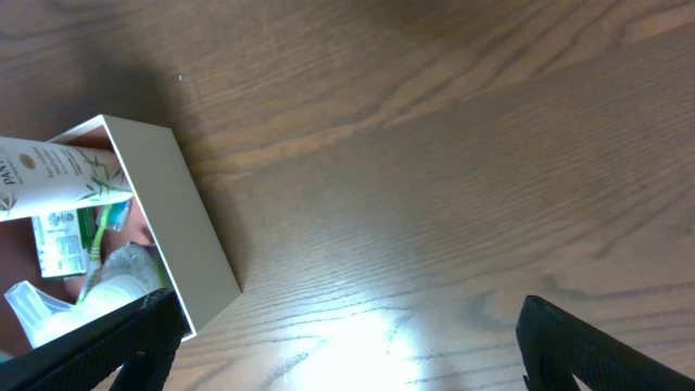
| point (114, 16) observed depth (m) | 0.365 |
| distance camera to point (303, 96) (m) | 0.347 |
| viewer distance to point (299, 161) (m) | 0.352 |
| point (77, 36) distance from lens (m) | 0.371 |
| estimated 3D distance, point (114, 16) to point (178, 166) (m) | 0.176 |
